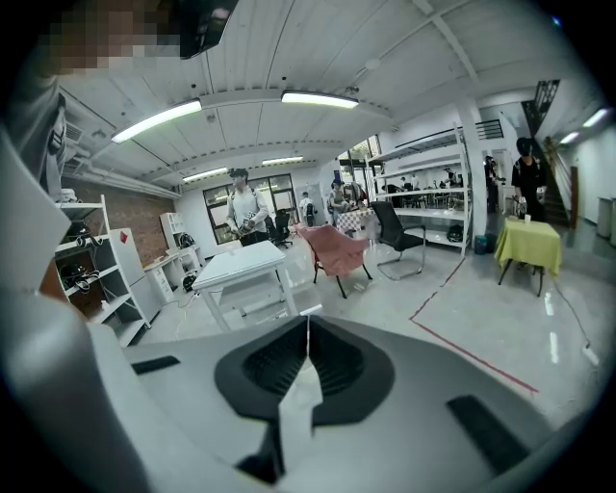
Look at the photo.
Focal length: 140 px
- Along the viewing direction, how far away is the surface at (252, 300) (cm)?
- approx. 84.9 centimeters
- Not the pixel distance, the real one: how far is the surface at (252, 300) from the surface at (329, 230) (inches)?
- approx. 33.1 inches
